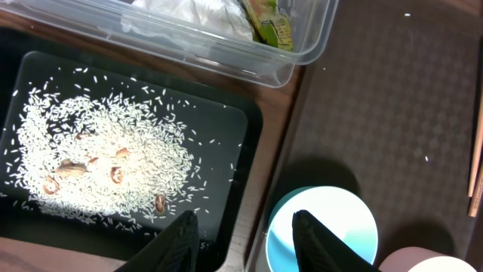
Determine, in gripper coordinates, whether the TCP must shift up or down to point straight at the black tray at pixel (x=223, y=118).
down
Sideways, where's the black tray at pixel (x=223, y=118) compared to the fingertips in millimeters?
22 left
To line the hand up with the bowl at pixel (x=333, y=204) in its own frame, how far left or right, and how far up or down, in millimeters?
106 right, then 126 down
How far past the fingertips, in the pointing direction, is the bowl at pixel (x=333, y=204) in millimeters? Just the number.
153
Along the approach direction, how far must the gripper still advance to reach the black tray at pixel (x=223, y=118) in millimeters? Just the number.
191
